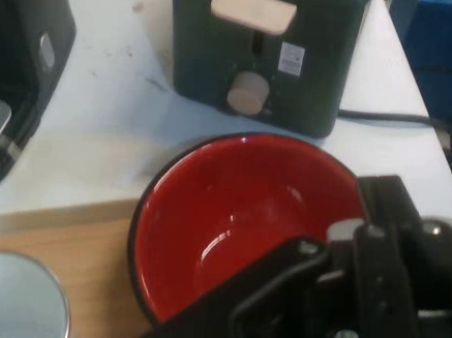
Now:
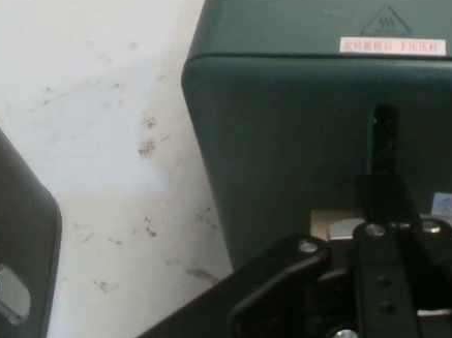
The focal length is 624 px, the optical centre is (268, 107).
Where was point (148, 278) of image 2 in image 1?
[122, 77]
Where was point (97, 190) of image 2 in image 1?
[101, 23]
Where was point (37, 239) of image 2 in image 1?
[63, 34]
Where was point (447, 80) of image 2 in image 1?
out of view
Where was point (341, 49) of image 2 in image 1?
out of view
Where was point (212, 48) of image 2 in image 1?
out of view
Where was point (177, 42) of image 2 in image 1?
out of view
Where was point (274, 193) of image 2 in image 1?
[205, 25]
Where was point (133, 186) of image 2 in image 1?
[124, 27]
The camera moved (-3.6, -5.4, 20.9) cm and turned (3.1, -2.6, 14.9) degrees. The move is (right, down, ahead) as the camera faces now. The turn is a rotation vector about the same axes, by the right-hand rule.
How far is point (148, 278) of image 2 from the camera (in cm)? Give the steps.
Match in image 1: (122, 77)
Lens distortion: small
Corrected for the turn = (122, 77) rotated by (-3.1, 2.6, -14.9) degrees = (153, 145)
Disparity in y = 145 − 278 = -133 px
Pixels from centre = 145 − 107 = 38 px
Depth = (focal length × move down − pixels from centre × move ahead) / disparity = (624 × (-5.4) − 38 × 20.9) / (-133) = (-3369.6 − 794.2) / (-133) = -4163.8 / (-133) = 31.3 cm
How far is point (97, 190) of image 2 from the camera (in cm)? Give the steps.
Match in image 1: (101, 23)
Lens distortion: small
Corrected for the turn = (101, 23) rotated by (-3.1, 2.6, -14.9) degrees = (120, 99)
Disparity in y = 99 − 190 = -91 px
Pixels from centre = 99 − 107 = -8 px
Depth = (focal length × move down − pixels from centre × move ahead) / disparity = (624 × (-5.4) − (-8) × 20.9) / (-91) = (-3369.6 − (-167.2)) / (-91) = -3202.4 / (-91) = 35.2 cm
